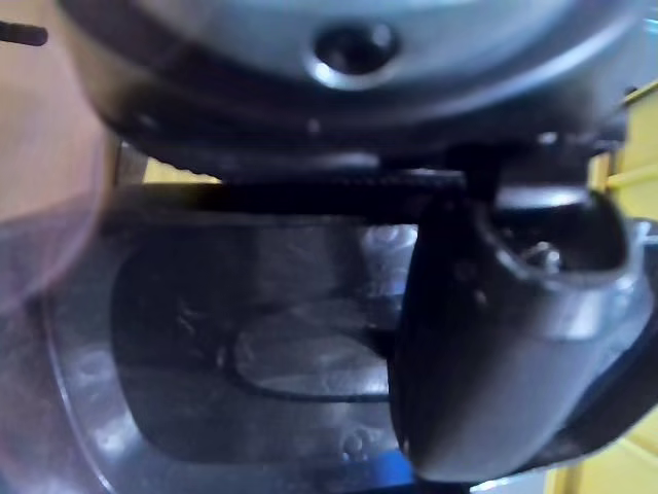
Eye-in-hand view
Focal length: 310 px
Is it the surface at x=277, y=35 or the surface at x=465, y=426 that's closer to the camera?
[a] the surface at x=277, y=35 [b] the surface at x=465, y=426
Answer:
[a] the surface at x=277, y=35
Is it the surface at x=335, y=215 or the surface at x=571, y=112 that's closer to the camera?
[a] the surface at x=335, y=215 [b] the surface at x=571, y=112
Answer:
[b] the surface at x=571, y=112
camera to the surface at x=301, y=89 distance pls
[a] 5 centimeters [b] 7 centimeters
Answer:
[a] 5 centimeters
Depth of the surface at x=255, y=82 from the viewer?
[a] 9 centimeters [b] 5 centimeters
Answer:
[b] 5 centimeters
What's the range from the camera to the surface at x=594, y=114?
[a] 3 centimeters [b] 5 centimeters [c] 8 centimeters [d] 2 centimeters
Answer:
[b] 5 centimeters
